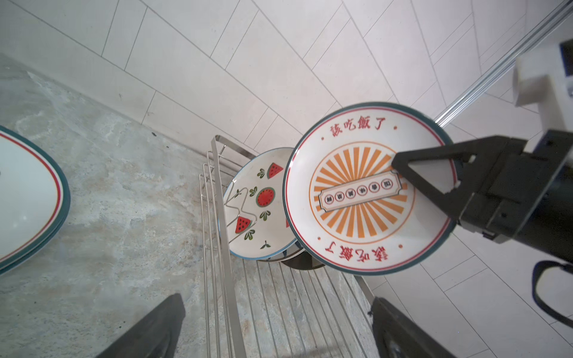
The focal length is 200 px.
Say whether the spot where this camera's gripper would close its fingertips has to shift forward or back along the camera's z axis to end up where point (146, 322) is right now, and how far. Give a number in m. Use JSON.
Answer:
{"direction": "back", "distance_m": 0.021}

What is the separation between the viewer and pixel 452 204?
0.162 m

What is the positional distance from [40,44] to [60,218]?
1.175ft

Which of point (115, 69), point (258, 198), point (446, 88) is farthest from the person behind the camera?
point (446, 88)

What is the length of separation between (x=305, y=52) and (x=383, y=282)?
0.748 metres

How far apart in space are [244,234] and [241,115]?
326 millimetres

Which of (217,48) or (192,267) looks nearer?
(192,267)

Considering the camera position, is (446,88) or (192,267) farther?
(446,88)

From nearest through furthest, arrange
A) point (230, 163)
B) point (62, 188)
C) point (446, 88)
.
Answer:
1. point (62, 188)
2. point (230, 163)
3. point (446, 88)

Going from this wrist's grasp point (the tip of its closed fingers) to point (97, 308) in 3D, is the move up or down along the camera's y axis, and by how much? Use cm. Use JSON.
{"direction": "down", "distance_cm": 6.0}

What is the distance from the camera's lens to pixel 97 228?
249 millimetres

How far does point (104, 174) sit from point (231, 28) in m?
0.356

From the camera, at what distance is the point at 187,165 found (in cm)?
45.9

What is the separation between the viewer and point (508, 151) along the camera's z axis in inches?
5.67

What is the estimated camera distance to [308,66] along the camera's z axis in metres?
0.509

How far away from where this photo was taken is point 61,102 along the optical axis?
1.121ft

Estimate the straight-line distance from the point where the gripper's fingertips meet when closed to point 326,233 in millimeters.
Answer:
149

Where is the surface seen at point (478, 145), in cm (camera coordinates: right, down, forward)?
(16.1, -3.4, 15.9)

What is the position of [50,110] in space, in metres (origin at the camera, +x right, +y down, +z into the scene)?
(-0.359, -0.121, 0.317)

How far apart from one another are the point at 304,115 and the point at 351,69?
6.52 inches

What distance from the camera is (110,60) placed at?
39.0cm

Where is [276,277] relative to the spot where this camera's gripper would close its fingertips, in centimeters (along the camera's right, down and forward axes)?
(0.1, 11.3, 31.1)

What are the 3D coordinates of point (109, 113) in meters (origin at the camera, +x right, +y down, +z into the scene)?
(-0.334, -0.145, 0.400)

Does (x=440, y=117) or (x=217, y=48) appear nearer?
(x=217, y=48)

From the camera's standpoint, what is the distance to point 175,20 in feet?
1.263

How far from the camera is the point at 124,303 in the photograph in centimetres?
21.8

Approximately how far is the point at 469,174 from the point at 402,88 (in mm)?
604
